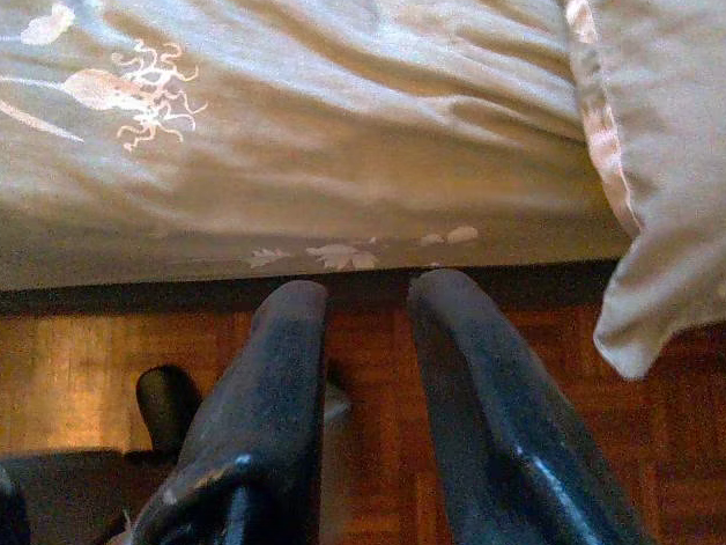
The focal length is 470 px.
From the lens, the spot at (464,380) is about 6.7 cm away.
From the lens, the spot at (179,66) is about 24.8 cm away.
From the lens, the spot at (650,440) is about 72.1 cm away.
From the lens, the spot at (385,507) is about 69.1 cm away.
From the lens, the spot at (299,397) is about 6.2 cm away.
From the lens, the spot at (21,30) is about 24.4 cm away.
